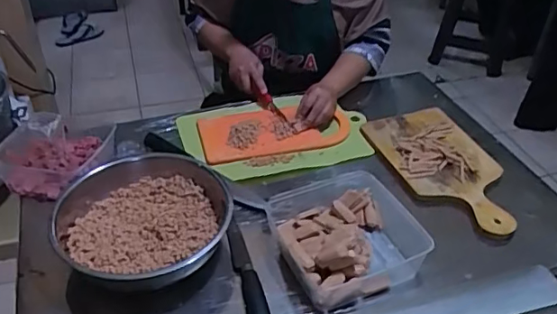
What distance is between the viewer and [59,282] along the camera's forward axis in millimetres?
776

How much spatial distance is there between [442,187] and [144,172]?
1.697ft

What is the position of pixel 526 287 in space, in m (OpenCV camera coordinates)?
(0.337, 0.177, 0.724)

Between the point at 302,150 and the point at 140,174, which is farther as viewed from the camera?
the point at 302,150

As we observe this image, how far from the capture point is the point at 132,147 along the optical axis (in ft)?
3.25

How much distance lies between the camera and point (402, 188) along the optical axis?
95.9 cm

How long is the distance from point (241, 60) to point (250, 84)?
0.05m

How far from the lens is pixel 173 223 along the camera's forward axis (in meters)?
0.83

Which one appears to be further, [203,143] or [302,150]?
[203,143]

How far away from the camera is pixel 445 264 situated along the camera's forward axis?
0.88m

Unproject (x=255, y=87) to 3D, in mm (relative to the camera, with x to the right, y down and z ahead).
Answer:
(-50, -151, 1170)

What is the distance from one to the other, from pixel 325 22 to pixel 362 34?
9.7 centimetres

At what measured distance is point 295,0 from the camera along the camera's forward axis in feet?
3.92

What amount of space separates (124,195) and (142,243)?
0.400ft

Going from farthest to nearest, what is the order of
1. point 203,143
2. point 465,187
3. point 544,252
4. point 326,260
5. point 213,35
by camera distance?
1. point 213,35
2. point 203,143
3. point 465,187
4. point 544,252
5. point 326,260

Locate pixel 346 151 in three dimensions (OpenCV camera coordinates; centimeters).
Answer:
(13.2, -1.1, 103.2)

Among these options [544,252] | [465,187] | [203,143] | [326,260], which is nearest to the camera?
[326,260]

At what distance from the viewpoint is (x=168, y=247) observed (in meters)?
0.80

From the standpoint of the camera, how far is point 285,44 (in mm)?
1183

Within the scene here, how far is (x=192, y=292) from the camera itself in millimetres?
773

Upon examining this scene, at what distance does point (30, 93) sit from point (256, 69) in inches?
55.56

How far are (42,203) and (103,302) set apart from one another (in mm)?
270

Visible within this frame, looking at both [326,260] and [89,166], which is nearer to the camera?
[326,260]
